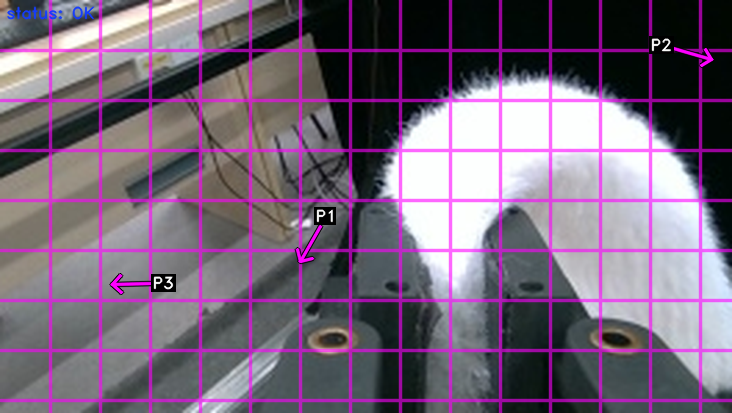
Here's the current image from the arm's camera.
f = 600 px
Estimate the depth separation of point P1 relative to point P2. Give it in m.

0.56 m

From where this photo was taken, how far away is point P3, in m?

1.76 m

